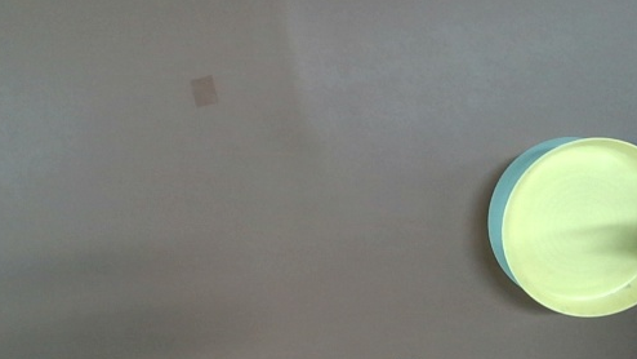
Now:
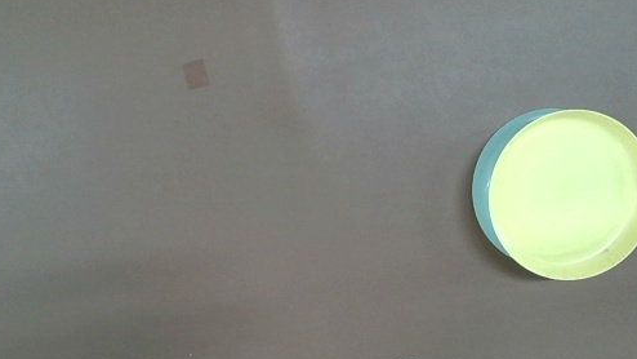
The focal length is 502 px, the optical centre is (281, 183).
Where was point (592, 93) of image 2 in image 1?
[616, 122]
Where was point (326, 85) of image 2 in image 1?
[340, 106]
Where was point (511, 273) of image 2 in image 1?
[524, 304]
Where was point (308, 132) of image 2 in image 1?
[320, 154]
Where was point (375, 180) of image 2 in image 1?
[388, 206]
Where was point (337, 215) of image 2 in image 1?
[347, 241]
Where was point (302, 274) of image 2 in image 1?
[309, 302]
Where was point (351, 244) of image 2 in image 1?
[361, 273]
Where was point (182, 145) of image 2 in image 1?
[187, 164]
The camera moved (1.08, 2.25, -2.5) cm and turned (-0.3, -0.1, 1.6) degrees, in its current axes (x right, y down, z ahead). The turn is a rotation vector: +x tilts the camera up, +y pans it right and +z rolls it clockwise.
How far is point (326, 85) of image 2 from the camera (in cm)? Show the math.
Match in image 1: (340, 106)
Lens distortion: small
Corrected for the turn = (340, 106) rotated by (0.3, 0.1, -1.6) degrees = (339, 102)
Shift in y = 102 - 85 = 17 px
Pixels from centre = 102 - 183 = -81 px
Depth = (focal length * move down - pixels from centre * move ahead) / shift = (502 * 2.25 - (-81) * (-2.5)) / 17 = (1129.5 - 202.5) / 17 = 927 / 17 = 54.5 cm
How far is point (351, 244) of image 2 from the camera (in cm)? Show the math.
Match in image 1: (361, 273)
Lens distortion: small
Corrected for the turn = (361, 273) rotated by (0.3, 0.1, -1.6) degrees = (364, 268)
Shift in y = 268 - 244 = 24 px
Pixels from centre = 268 - 183 = 85 px
Depth = (focal length * move down - pixels from centre * move ahead) / shift = (502 * 2.25 - 85 * (-2.5)) / 24 = (1129.5 - (-212.5)) / 24 = 1342 / 24 = 55.9 cm
